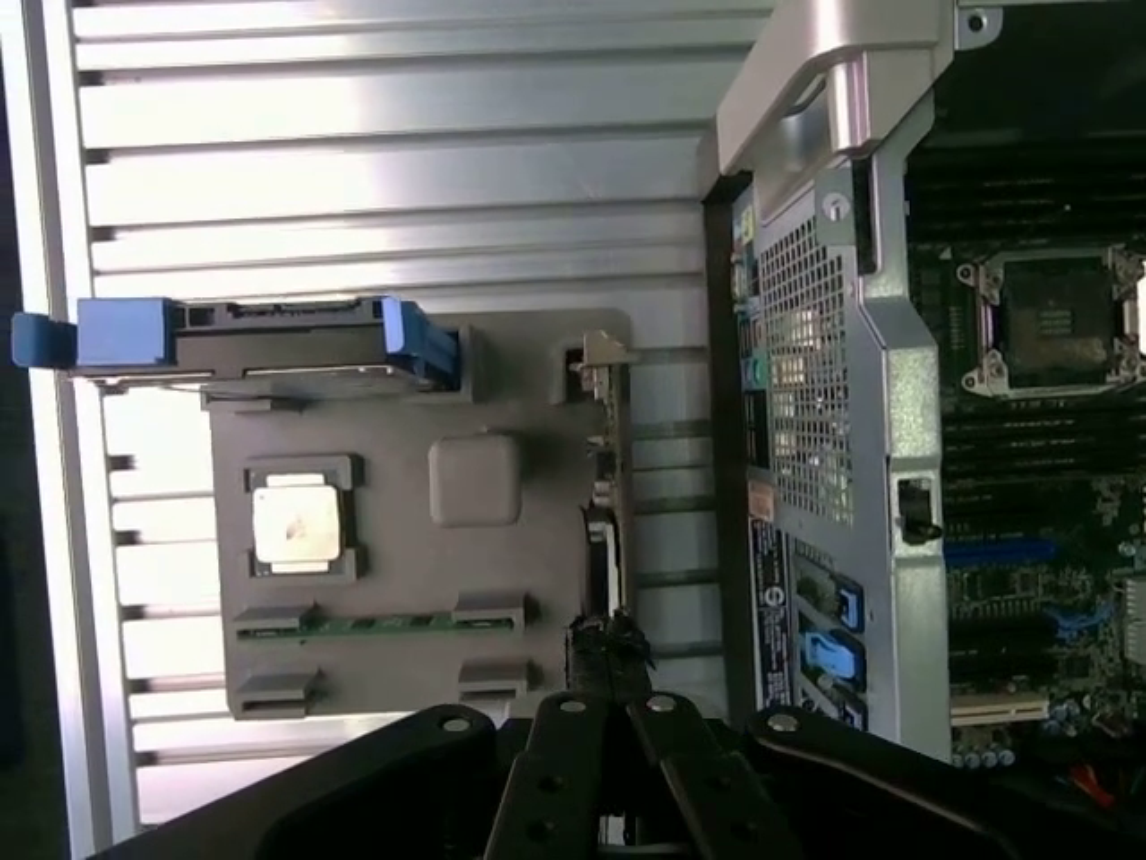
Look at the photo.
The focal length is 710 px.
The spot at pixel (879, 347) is 16.1cm above the table.
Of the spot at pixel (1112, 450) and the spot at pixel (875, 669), the spot at pixel (875, 669) is higher.
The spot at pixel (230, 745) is 0.0cm above the table.
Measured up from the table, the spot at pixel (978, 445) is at 1.6cm.
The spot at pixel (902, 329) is 15.8cm above the table.
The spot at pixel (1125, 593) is 1.8cm above the table.
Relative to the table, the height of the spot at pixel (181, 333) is 15.1cm.
